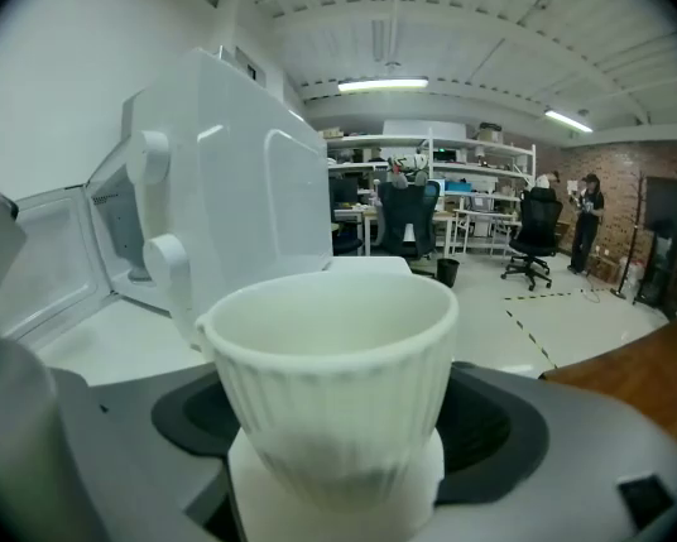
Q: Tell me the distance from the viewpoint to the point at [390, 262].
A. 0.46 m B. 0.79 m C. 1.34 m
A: A. 0.46 m
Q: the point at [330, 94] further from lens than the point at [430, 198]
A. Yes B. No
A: A. Yes
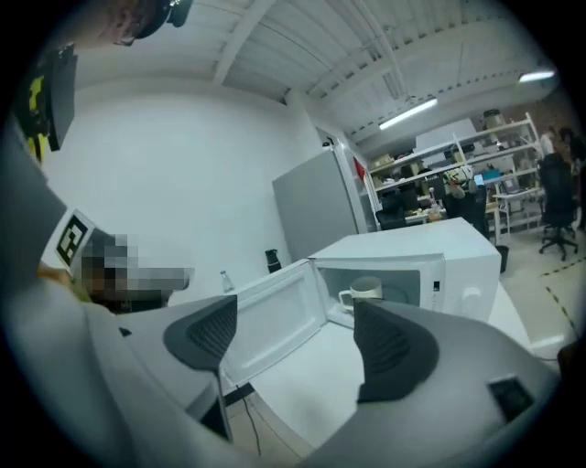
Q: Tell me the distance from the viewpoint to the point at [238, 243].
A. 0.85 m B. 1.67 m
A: A. 0.85 m
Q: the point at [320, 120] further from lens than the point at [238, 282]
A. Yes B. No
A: A. Yes
